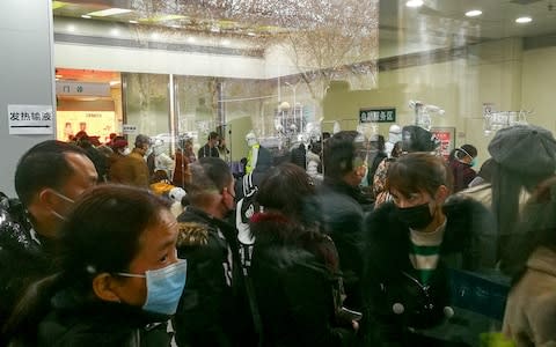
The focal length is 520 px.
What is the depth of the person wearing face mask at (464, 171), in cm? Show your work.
Endpoints: (462, 145), (462, 189)
Real size ≈ 18.6 cm
Size in the image = 189 - 145 = 44 px
Depth = focal length * real size / size in the image = 520 * 18.6 / 44 = 219.8 cm
